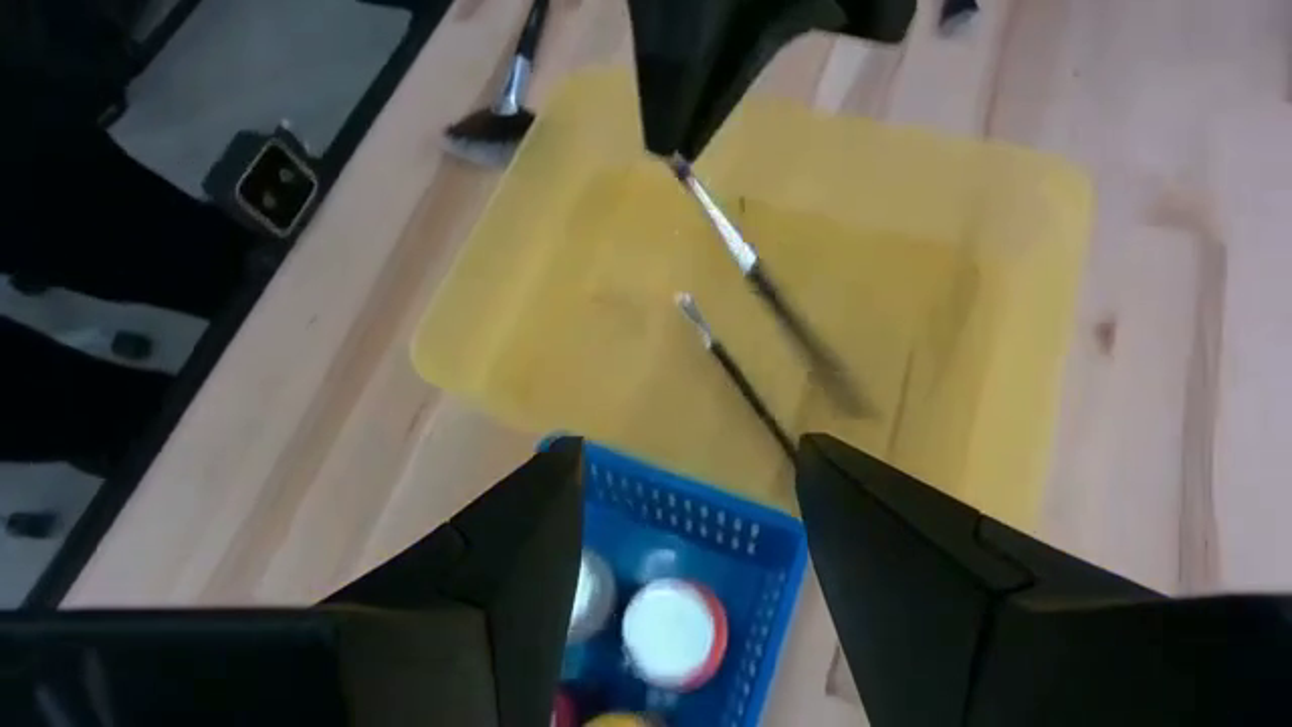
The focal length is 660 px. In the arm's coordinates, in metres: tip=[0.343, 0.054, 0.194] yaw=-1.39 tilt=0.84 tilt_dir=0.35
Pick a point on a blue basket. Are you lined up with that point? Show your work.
Blue basket: pixel (671, 528)
Where the gripper would land if lowered straight down: (748, 603)
Offset right in the image ≈ -0.033 m
Offset up in the image ≈ 0.032 m
Image right, in the arm's axes = (cos(yaw), sin(yaw)) = (cos(-1.39), sin(-1.39)) = (0.180, -0.984)
Image up, in the arm's axes = (-sin(yaw), cos(yaw)) = (0.984, 0.180)
Move = offset right × image right + offset up × image up = -0.033 × (0.180, -0.984) + 0.032 × (0.984, 0.180) = (0.026, 0.038) m
New position = tip + move = (0.343, 0.054) + (0.026, 0.038) = (0.369, 0.092) m
Length of the move = √(0.026² + 0.038²) = 0.046 m
Lined up (within 0.02 m)? 0.046 ≥ 0.02, so no
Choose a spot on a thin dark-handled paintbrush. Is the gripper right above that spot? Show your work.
Thin dark-handled paintbrush: pixel (481, 140)
Where the gripper would land if lowered straight down: (748, 603)
Offset right in the image ≈ -0.142 m
Offset up in the image ≈ 0.266 m
Image right, in the arm's axes = (cos(yaw), sin(yaw)) = (cos(-1.39), sin(-1.39)) = (0.180, -0.984)
Image up, in the arm's axes = (-sin(yaw), cos(yaw)) = (0.984, 0.180)
Move = offset right × image right + offset up × image up = -0.142 × (0.180, -0.984) + 0.266 × (0.984, 0.180) = (0.236, 0.188) m
New position = tip + move = (0.343, 0.054) + (0.236, 0.188) = (0.579, 0.242) m
Length of the move = √(0.236² + 0.188²) = 0.302 m
Lined up (within 0.02 m)? 0.302 ≥ 0.02, so no
